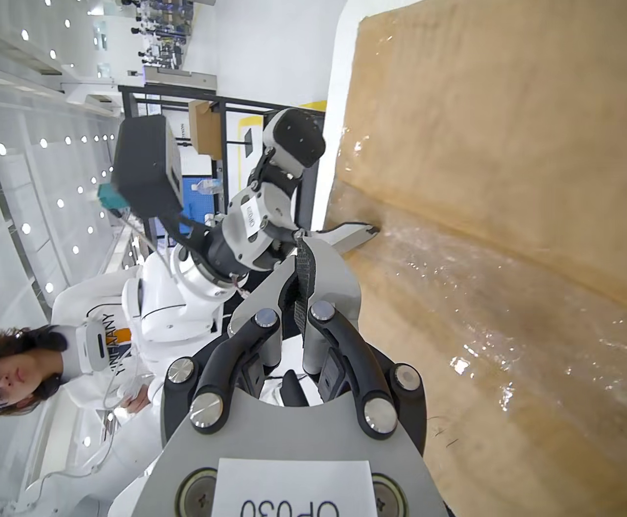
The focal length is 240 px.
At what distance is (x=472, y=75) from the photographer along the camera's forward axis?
8.6cm

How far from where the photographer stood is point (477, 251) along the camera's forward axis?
98mm

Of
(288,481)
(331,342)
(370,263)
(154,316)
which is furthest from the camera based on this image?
(154,316)

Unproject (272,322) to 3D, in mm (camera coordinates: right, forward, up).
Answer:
(-10, 81, -26)

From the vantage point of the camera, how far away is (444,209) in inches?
4.26

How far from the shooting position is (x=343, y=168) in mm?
166

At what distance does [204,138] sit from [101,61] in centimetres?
523.5

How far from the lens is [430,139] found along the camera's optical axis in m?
0.107

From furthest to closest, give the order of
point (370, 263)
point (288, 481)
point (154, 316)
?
point (154, 316) → point (370, 263) → point (288, 481)

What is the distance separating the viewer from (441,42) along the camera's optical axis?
0.092 m

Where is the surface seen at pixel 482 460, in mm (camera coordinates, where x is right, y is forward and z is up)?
(94, 106, -109)

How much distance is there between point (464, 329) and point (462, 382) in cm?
3.0

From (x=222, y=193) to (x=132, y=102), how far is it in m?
0.510

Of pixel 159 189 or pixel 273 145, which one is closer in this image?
pixel 159 189

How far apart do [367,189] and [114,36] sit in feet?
20.800

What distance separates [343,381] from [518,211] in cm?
9.0

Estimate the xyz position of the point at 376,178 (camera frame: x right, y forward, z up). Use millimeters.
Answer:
(46, 141, 43)

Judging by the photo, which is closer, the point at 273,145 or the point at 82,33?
the point at 273,145

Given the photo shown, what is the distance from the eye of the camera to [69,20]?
11.536 feet

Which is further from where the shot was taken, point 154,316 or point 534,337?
point 154,316

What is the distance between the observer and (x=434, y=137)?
0.105 m

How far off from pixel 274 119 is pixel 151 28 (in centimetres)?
574.8

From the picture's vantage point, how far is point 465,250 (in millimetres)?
103
